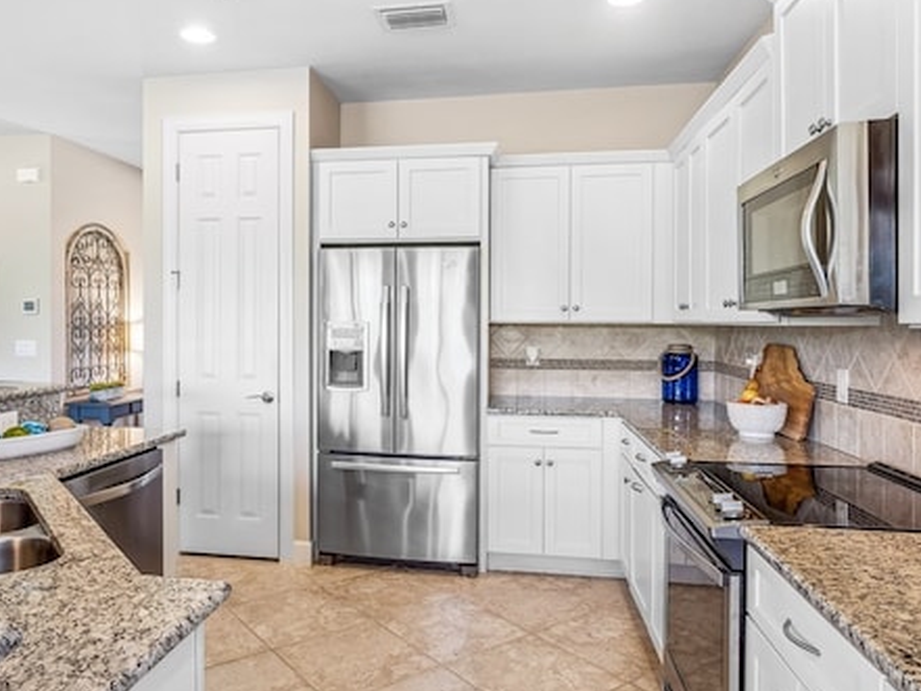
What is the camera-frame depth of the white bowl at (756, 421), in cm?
267.6
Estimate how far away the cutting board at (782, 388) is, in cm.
280.9
